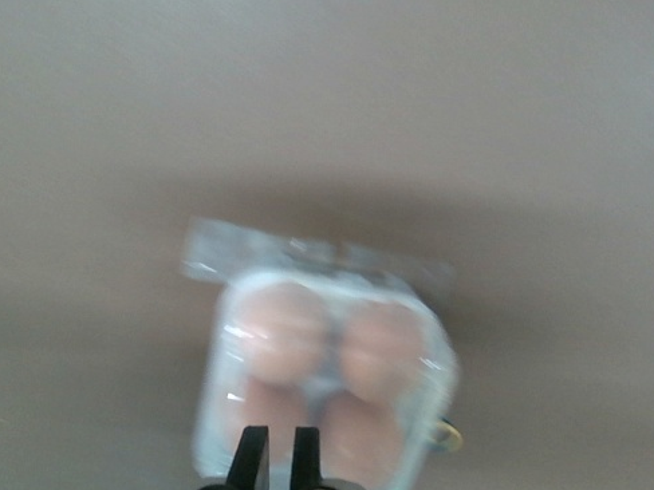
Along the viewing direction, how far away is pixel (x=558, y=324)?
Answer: It's 28.4 cm away.
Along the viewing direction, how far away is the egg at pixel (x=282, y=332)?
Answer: It's 22.0 cm away.
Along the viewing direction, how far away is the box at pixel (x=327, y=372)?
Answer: It's 24.3 cm away.
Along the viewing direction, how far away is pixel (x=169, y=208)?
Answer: It's 24.7 cm away.
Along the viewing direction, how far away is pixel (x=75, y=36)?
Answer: It's 22.2 cm away.
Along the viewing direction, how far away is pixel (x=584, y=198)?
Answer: It's 26.4 cm away.
